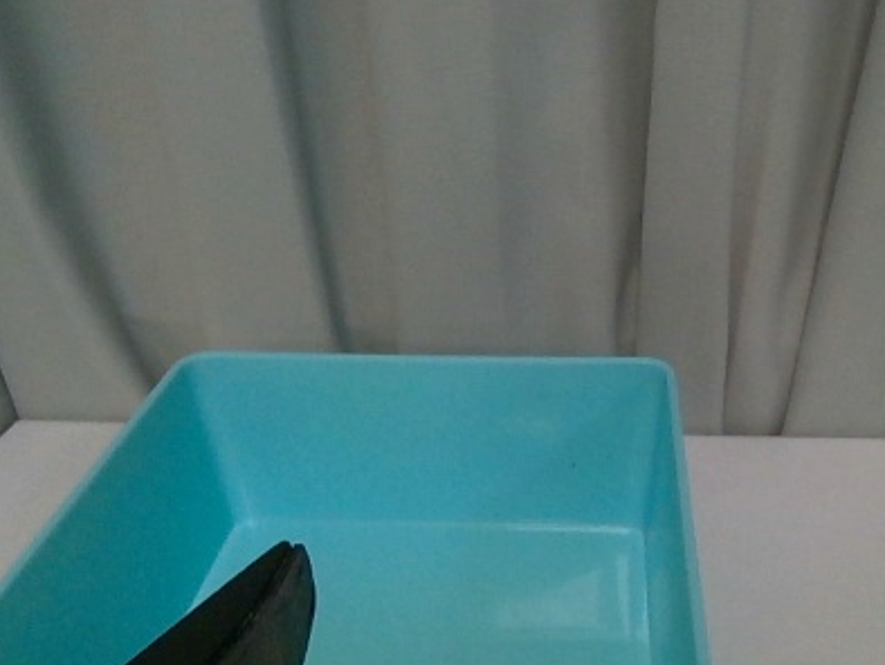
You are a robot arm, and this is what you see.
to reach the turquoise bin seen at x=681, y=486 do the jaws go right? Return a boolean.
true
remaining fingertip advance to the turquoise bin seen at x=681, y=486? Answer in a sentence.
The approach-axis offset between the TCP and the turquoise bin seen at x=681, y=486 is 0.201m.
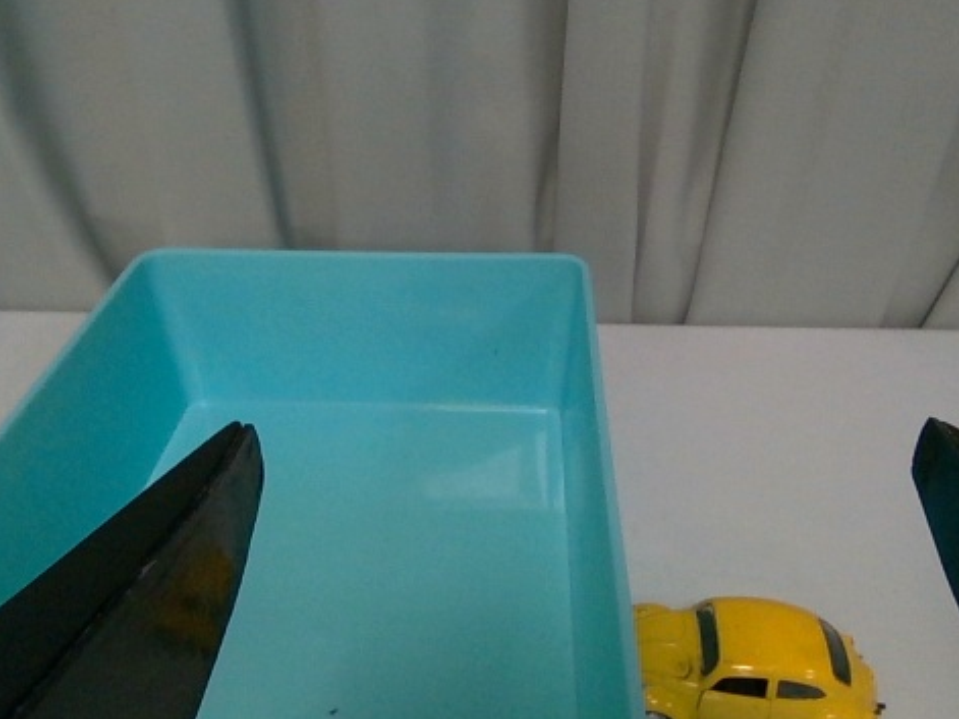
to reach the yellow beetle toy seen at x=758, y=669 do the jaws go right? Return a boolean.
true
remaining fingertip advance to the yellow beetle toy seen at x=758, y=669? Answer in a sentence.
The approach-axis offset between the TCP and the yellow beetle toy seen at x=758, y=669 is 0.105m.
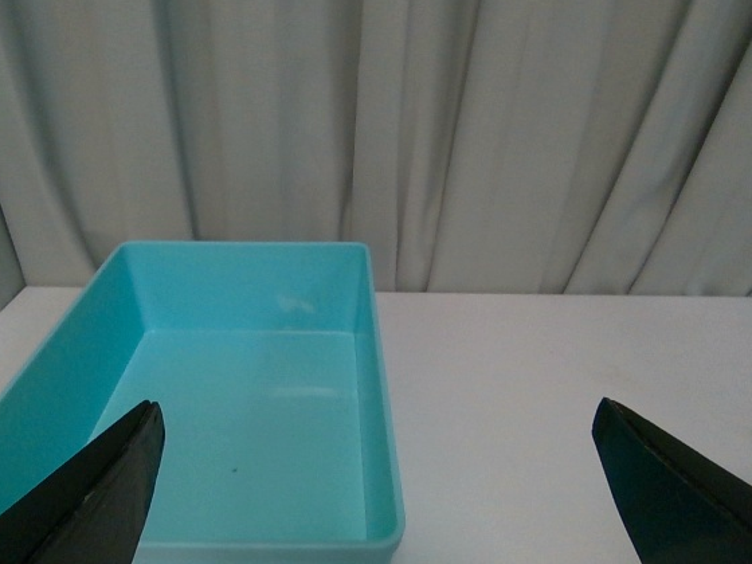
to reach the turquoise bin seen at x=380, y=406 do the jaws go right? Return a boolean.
true
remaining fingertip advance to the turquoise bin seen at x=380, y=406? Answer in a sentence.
The approach-axis offset between the TCP and the turquoise bin seen at x=380, y=406 is 0.173m.
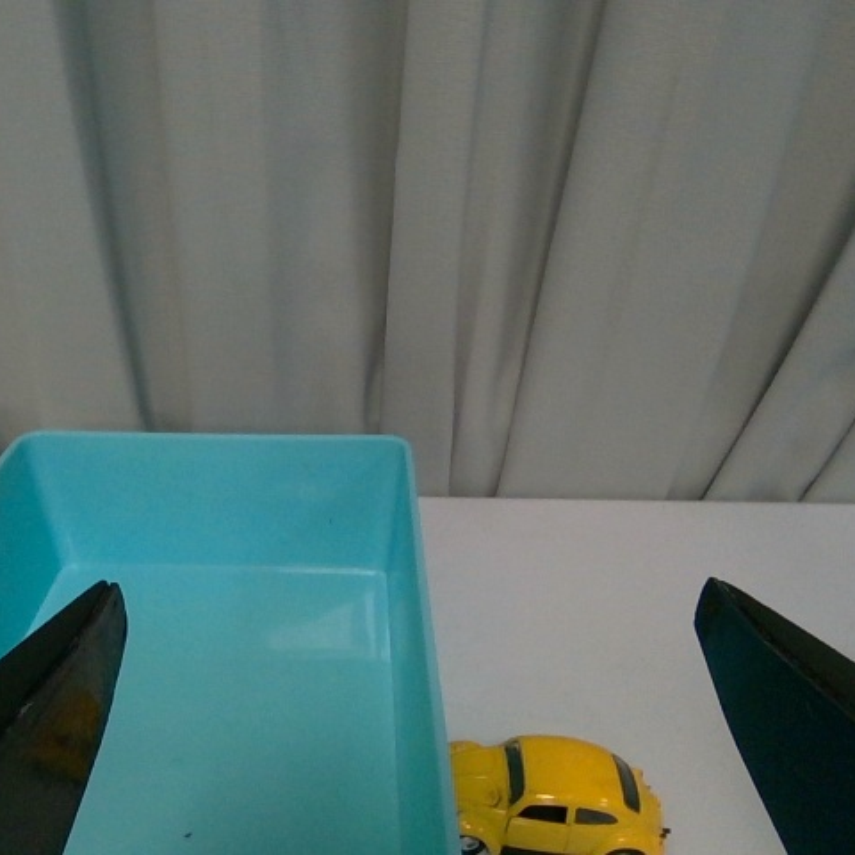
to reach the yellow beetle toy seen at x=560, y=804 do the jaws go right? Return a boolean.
true
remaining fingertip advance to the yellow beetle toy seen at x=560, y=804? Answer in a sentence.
The approach-axis offset between the TCP and the yellow beetle toy seen at x=560, y=804 is 0.104m.
